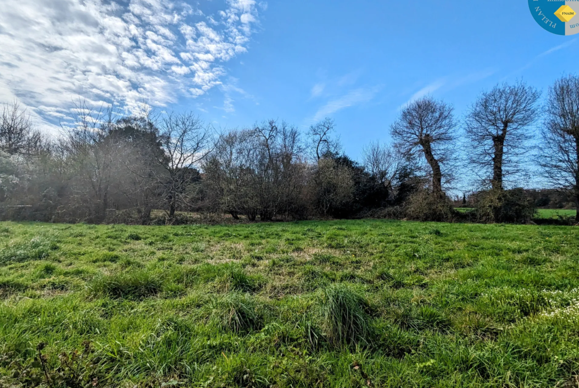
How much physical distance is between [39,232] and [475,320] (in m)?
12.3

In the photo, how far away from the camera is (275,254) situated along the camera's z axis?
6439 millimetres

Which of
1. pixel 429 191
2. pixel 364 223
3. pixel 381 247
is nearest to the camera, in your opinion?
pixel 381 247

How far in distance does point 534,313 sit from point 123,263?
23.2 ft

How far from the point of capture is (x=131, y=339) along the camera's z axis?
237 cm

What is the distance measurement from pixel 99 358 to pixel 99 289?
1.81m

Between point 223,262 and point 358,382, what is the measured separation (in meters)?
4.27

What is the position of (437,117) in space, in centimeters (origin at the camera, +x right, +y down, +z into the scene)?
(1212, -621, 1965)

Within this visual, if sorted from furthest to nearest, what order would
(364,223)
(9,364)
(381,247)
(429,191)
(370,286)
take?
(429,191) > (364,223) > (381,247) > (370,286) > (9,364)

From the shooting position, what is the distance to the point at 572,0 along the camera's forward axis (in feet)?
24.4

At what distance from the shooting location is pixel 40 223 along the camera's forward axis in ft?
39.6

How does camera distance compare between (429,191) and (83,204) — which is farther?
(429,191)

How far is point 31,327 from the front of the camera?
2573 millimetres

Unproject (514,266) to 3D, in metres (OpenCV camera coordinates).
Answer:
(4.63, 1.50, 4.92)

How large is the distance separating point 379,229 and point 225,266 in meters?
8.02

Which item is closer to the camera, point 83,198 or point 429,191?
point 83,198

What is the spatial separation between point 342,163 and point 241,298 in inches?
839

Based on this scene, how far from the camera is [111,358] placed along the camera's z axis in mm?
2176

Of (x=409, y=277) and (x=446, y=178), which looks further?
(x=446, y=178)

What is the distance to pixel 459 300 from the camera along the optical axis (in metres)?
3.48

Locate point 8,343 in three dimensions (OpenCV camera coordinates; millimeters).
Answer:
(-2590, 1384, 2231)

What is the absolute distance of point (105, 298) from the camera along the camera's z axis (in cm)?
338

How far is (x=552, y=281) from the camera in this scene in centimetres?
400
